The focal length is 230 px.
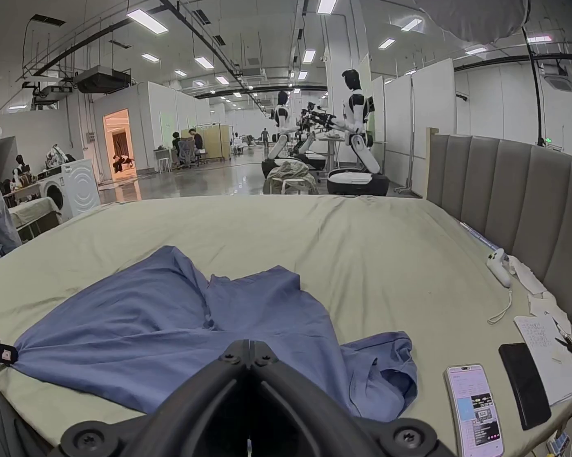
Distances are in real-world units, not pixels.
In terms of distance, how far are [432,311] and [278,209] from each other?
0.653 meters

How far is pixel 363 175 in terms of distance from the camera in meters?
2.547

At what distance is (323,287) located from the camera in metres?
0.438

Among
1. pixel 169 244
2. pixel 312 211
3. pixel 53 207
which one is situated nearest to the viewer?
pixel 169 244

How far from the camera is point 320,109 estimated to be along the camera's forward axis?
2.342 metres

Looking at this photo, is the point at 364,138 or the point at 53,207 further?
the point at 364,138

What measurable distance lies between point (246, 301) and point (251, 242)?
0.798ft

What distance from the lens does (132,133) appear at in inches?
220.41

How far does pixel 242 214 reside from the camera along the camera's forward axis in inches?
33.22

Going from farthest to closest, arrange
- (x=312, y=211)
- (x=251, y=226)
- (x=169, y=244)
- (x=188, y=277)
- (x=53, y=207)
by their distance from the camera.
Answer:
(x=53, y=207) → (x=312, y=211) → (x=251, y=226) → (x=169, y=244) → (x=188, y=277)

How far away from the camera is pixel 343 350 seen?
0.910 feet

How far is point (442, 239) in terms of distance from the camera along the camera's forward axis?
65.0 centimetres

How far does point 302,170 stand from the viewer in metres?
1.695

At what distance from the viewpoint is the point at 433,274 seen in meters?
0.476

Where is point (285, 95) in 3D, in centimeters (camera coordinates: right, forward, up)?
(6.8, 366.8, 232.7)

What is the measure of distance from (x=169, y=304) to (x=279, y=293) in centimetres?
20.3

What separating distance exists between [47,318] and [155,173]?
7004 millimetres

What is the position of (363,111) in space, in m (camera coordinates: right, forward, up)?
(0.857, 2.236, 1.249)

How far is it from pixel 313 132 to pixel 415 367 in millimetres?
5040

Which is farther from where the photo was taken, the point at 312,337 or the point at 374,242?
the point at 374,242

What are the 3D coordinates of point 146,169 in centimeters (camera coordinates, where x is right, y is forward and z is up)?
(-412.6, 603.1, 188.7)

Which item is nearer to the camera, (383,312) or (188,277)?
(383,312)

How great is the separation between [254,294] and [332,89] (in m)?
6.183
